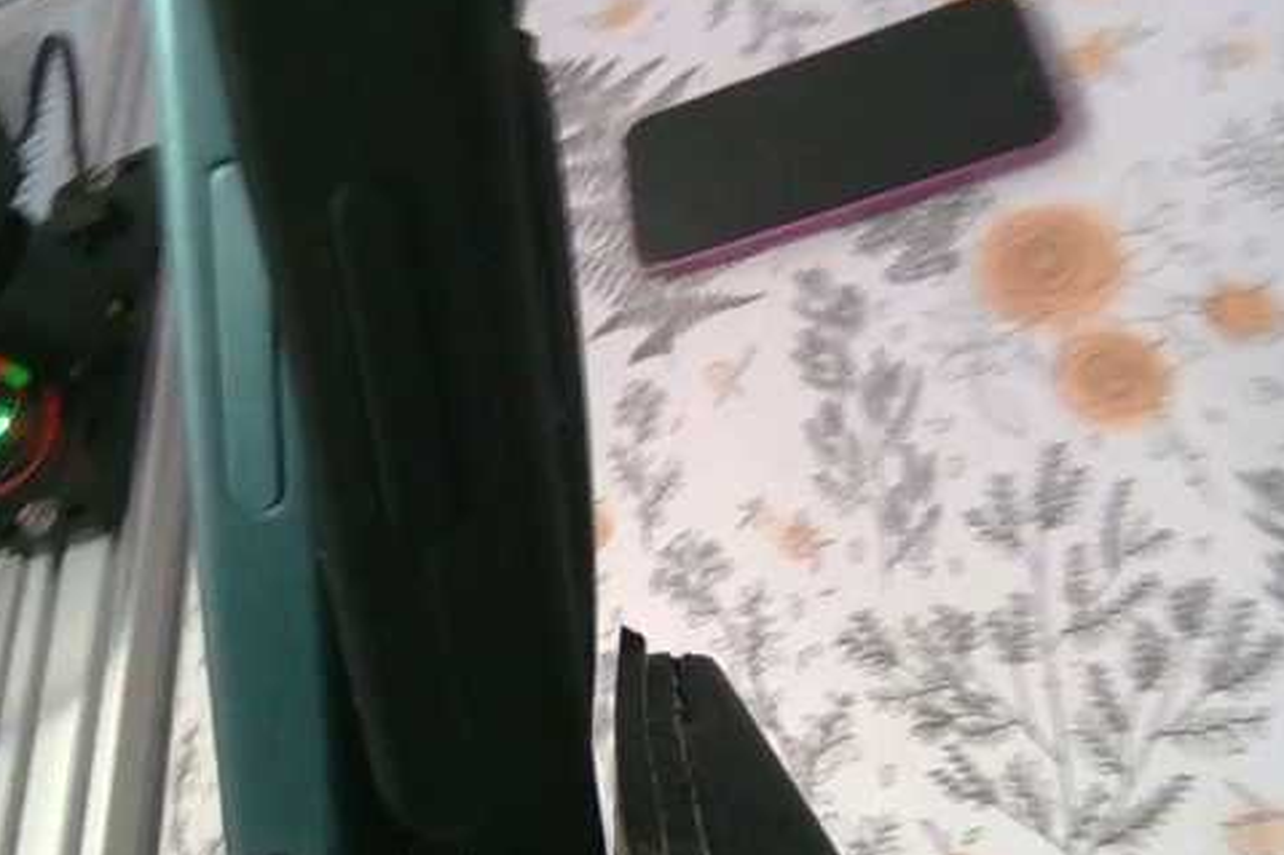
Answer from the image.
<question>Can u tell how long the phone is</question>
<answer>Approx. 14.2 centimeters</answer>
